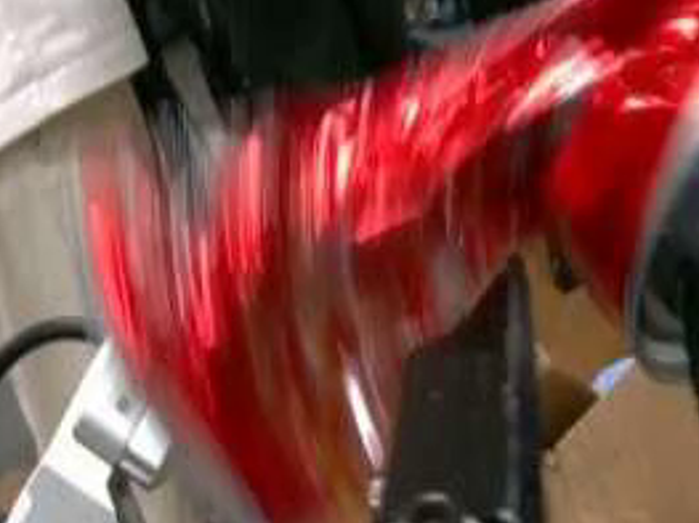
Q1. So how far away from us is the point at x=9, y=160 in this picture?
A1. Around 87.7 cm.

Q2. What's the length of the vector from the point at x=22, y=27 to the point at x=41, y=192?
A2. Around 11.7 cm.

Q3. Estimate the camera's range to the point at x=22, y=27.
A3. Around 84.8 cm.

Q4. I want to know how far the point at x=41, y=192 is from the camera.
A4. Around 89.2 cm.

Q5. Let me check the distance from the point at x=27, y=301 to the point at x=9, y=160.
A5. Around 10.9 cm.

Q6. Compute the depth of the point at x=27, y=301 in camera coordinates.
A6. Around 92.1 cm.

